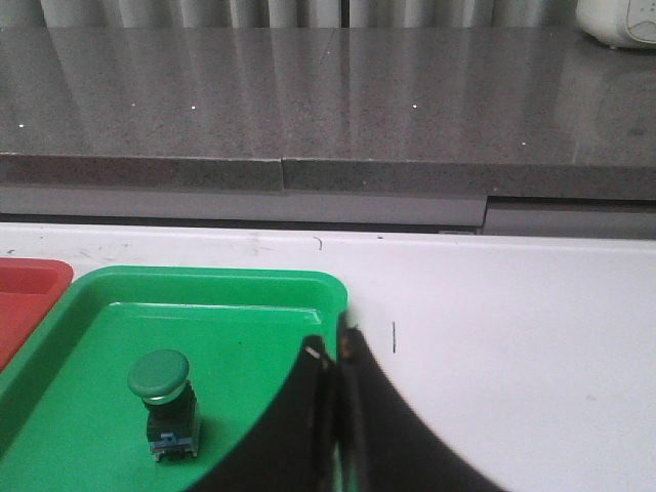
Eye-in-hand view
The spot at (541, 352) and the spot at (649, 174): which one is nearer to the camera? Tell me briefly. The spot at (541, 352) is closest.
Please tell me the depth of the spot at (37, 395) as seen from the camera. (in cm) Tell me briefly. 39.3 cm.
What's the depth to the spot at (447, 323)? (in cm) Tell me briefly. Maybe 46.1 cm.
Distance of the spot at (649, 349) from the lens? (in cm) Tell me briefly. The spot at (649, 349) sits about 42.9 cm away.
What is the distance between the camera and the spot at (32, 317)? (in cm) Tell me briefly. Maybe 43.5 cm.
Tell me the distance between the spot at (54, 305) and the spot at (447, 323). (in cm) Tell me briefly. I get 35.1 cm.
